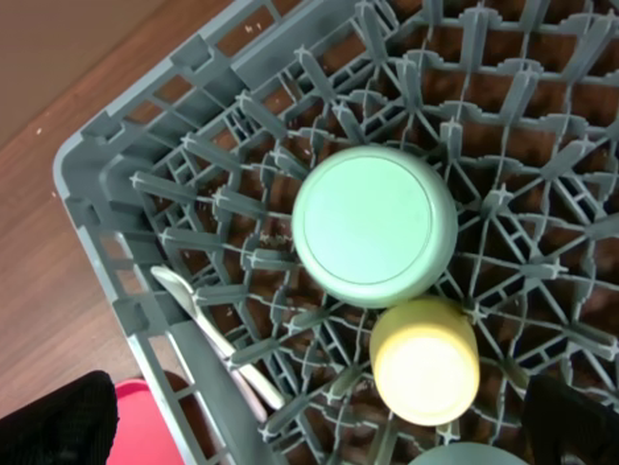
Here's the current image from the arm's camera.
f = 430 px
the pale green bowl at (374, 223), width
Answer in a sentence.

The width of the pale green bowl at (374, 223) is 4.2 in.

What depth does the camera see the pale green bowl at (374, 223) at? Answer in a sentence.

Seen from the camera, the pale green bowl at (374, 223) lies at a depth of 10.6 in.

